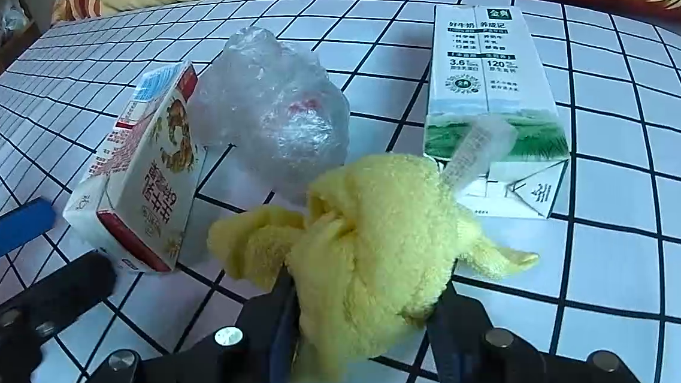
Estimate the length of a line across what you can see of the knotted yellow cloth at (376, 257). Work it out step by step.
Real size ≈ 5.1 cm
Endpoints: (326, 172), (418, 328)
Apparent size = √((418 - 326)² + (328 - 172)²) = 181 px
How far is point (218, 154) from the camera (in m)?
0.20
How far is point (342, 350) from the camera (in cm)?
8.5
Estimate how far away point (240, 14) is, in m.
0.34
